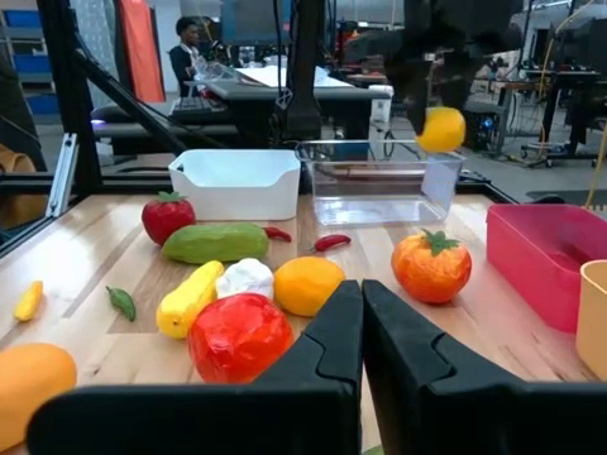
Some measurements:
Query: If I tell someone standing where the camera is to look left of the orange tomato near [430, 257] to find the red pepper near [283, 238], is that correct advice?
Result: yes
Query: Tap the red pepper near [283, 238] on its side nearest the red tomato near [168, 214]. Does it scoot right or left as the camera sees it?
Result: right
